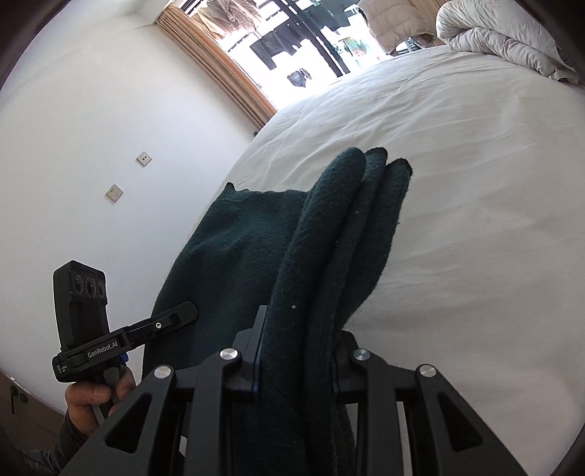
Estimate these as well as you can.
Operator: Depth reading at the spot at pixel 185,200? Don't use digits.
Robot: one hundred forty-five centimetres
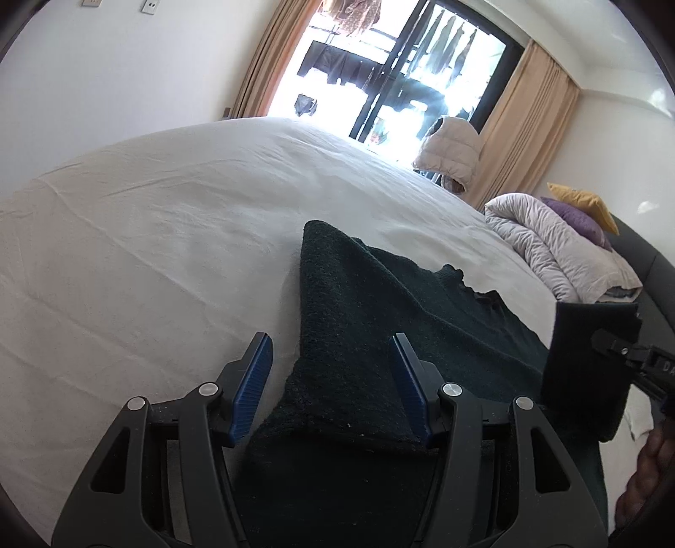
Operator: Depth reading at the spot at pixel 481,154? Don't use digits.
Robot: one hundred eighty-six centimetres
